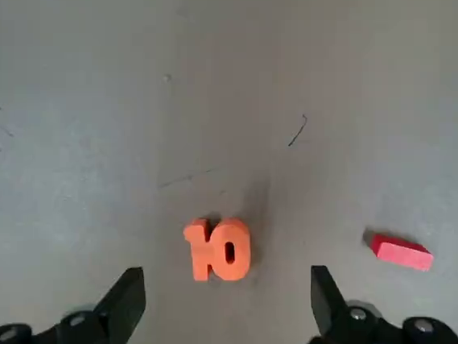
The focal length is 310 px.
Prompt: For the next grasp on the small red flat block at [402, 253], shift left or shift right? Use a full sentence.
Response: Relative to my fingers, the small red flat block at [402, 253] is on my right.

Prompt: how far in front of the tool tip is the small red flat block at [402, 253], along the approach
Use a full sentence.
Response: To be level with the small red flat block at [402, 253], the gripper must still advance 0.027 m.

